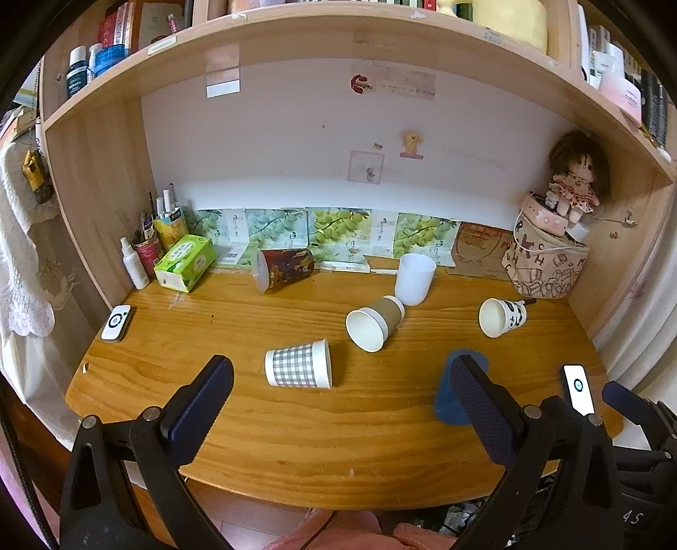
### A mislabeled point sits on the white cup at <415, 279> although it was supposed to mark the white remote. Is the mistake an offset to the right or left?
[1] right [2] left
[1]

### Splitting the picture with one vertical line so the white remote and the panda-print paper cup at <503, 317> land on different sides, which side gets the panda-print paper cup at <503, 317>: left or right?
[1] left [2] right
[2]

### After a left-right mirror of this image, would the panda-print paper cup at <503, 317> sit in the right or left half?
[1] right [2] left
[2]

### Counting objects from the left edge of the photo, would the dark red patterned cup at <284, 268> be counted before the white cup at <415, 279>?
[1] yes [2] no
[1]

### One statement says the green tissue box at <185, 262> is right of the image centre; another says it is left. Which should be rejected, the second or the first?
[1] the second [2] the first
[2]

